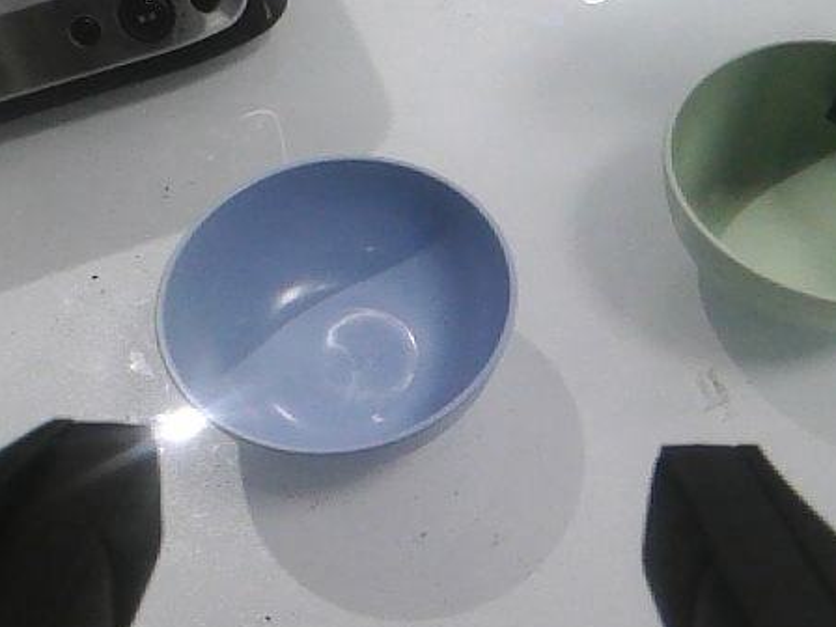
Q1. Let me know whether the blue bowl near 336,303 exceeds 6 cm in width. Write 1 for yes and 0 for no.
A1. 1

